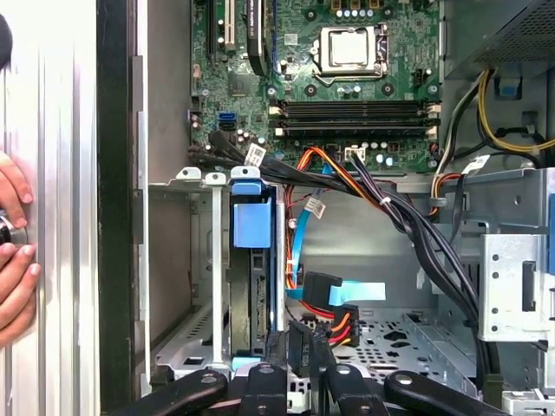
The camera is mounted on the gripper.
What depth does the camera see the spot at (255, 135) at? Answer in a sentence. Answer: Seen from the camera, the spot at (255, 135) lies at a depth of 34.1cm.
Give me the direct distance from the spot at (278, 165) to the spot at (92, 259). Answer in a sentence. Answer: The segment joining the spot at (278, 165) and the spot at (92, 259) has a length of 24.7cm.
does the spot at (442, 173) sit further than 76cm away from the lens Answer: No
How far does the camera sit from the spot at (372, 273)? Answer in a sentence. Answer: The distance from the camera to the spot at (372, 273) is 35.6cm.
Out of the spot at (442, 269) and the spot at (207, 203), which one is the farther away? Answer in a sentence. Answer: Comparing the spot at (442, 269) with the spot at (207, 203), the object at greater depth is the spot at (207, 203).
which one closer to camera, the spot at (92, 259) or the spot at (278, 165)? Answer in a sentence. Answer: Between the spot at (92, 259) and the spot at (278, 165), the one that comes first in depth is the spot at (278, 165).
Using depth, how far is the spot at (207, 203) from the spot at (372, 273)? Answer in a sentence. Answer: Measured in 3D, the distance from the spot at (207, 203) to the spot at (372, 273) is 18.7cm.
